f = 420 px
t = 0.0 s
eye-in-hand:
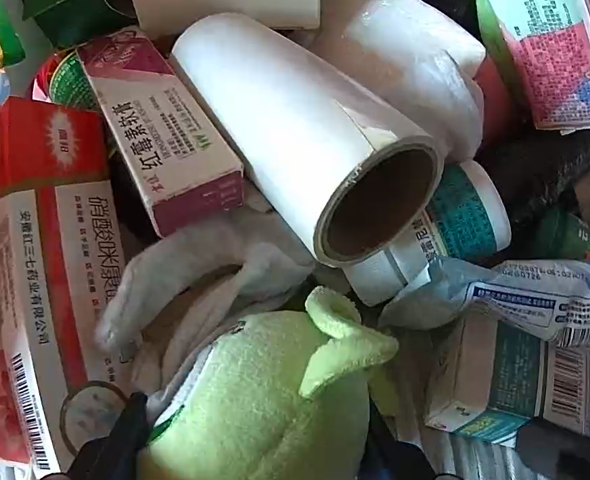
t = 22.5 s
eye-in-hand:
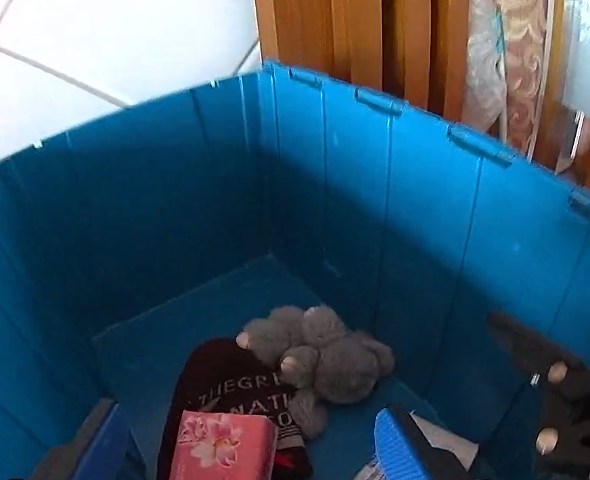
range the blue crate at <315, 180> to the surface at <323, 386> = 0.25 m
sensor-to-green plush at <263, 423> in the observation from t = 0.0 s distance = 0.08 m
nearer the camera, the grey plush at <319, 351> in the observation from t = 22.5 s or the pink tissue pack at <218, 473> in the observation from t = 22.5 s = The pink tissue pack
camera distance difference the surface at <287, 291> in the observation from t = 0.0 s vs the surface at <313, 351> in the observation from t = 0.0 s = 0.04 m
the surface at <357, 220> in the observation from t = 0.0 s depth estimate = 0.12 m
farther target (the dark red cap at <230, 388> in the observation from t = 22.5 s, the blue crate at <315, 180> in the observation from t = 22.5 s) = The blue crate
